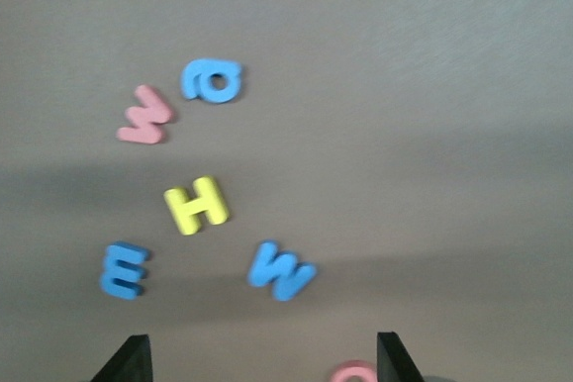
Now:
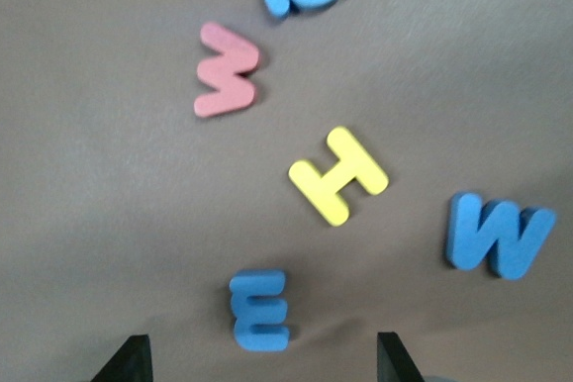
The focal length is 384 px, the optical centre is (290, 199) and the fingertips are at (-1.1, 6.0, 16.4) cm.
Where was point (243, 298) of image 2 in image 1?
[113, 260]
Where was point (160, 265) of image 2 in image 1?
[69, 219]
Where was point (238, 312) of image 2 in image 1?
[106, 267]
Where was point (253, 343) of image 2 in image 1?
[111, 289]
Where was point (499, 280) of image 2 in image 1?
[275, 298]
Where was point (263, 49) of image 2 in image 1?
[174, 113]
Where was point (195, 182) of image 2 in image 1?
[105, 176]
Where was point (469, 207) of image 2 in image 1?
[268, 250]
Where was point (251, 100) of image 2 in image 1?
[156, 141]
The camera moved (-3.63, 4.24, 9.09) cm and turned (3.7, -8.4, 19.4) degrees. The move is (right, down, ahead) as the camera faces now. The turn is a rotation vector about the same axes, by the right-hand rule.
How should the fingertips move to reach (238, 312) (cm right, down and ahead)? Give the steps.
Same point in image 1: (106, 267)
Lens distortion: small
Without the rotation = (106, 267) rotated by (-3.7, 8.4, -19.4) degrees = (203, 335)
Shift in x = 203 − 238 = -35 px
Pixels from centre = 203 − 290 = -87 px
Depth = (focal length × move right − pixels from centre × move ahead) ÷ shift = (384 × (-3.63) − (-87) × 9.09) ÷ (-35) = (-1393.92 − (-790.83)) ÷ (-35) = -603.09 ÷ (-35) = 17.2 cm
Right of the camera = (x − centre x) × depth ÷ focal length = (238 − 290) × 17.2 ÷ 384 = -2.3 cm
Down from the camera = (y − centre y) × depth ÷ focal length = (312 − 199) × 17.2 ÷ 384 = 5.1 cm
From the fingertips = (right, down, depth) − fingertips = (-2.3, 5.1, 17.2) − (-1.1, 6.0, 16.4) = (-1.2, -0.9, 0.8) cm
Between the fingers? maybe
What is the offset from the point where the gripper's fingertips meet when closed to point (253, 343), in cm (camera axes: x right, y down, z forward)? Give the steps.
Same point in image 1: (111, 289)
Lens distortion: small
Without the rotation = (111, 289) rotated by (-3.7, 8.4, -19.4) degrees = (214, 354)
Shift in x = 214 − 253 = -39 px
Pixels from centre = 214 − 290 = -76 px
Depth = (focal length × move right − pixels from centre × move ahead) ÷ shift = (384 × (-3.63) − (-76) × 9.09) ÷ (-39) = (-1393.92 − (-690.84)) ÷ (-39) = -703.08 ÷ (-39) = 18.0 cm
Right of the camera = (x − centre x) × depth ÷ focal length = (253 − 290) × 18.0 ÷ 384 = -1.7 cm
Down from the camera = (y − centre y) × depth ÷ focal length = (343 − 199) × 18.0 ÷ 384 = 6.8 cm
From the fingertips = (right, down, depth) − fingertips = (-1.7, 6.8, 18.0) − (-1.1, 6.0, 16.4) = (-0.6, 0.8, 1.6) cm
Between the fingers? maybe
